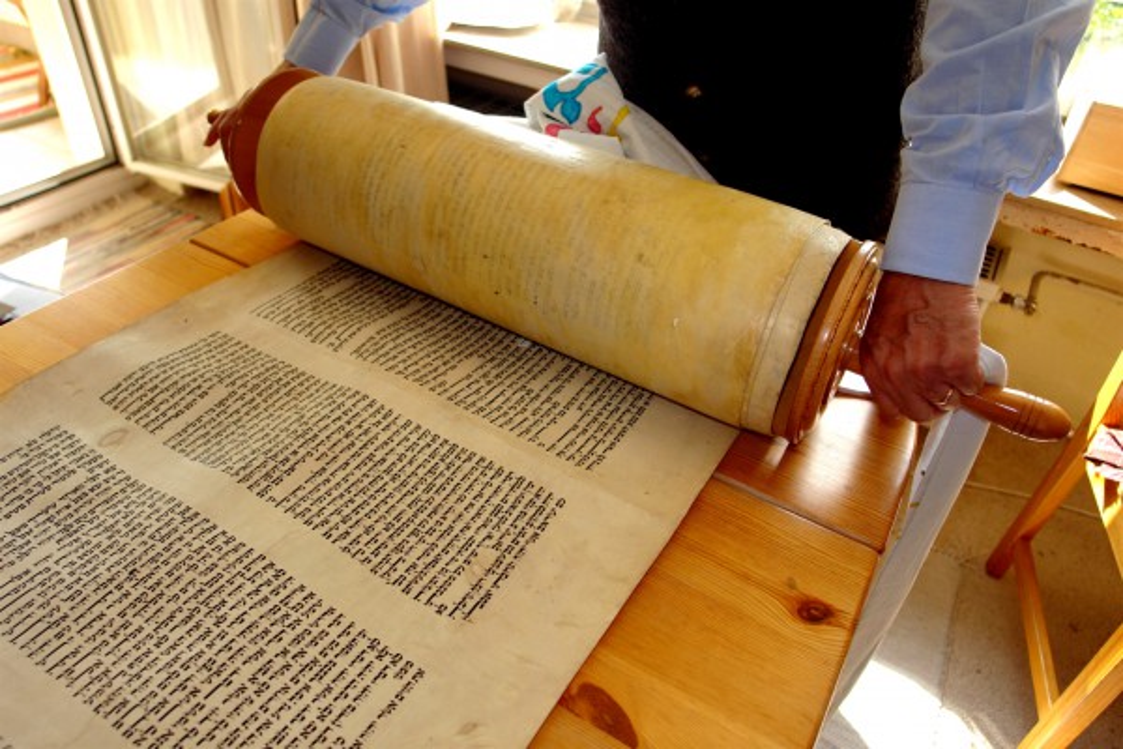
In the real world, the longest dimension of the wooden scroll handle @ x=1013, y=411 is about 18.1 centimetres.
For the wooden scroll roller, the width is 17.2 centimetres.
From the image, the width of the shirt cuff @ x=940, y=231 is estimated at 10.6 centimetres.
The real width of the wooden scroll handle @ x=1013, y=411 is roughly 3.3 centimetres.
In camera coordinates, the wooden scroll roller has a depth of 89.6 centimetres.
